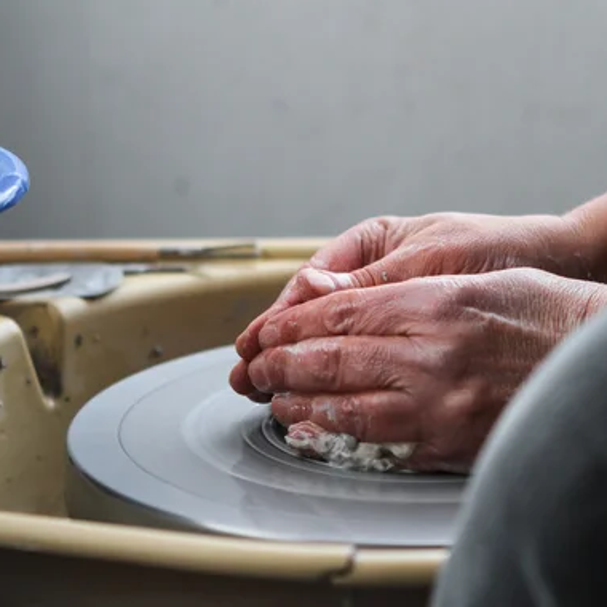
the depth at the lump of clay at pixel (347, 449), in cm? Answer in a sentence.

The z-distance from the camera to the lump of clay at pixel (347, 449) is 99.5 cm.

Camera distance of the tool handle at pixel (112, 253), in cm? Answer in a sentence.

From where the picture was taken, the tool handle at pixel (112, 253) is about 138.4 cm away.

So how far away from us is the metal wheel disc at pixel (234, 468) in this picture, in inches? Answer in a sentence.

In camera coordinates, the metal wheel disc at pixel (234, 468) has a depth of 39.5 in.

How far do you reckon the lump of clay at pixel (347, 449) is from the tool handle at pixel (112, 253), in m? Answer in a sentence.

The estimated distance from the tool handle at pixel (112, 253) to the lump of clay at pixel (347, 449) is 0.444 m.

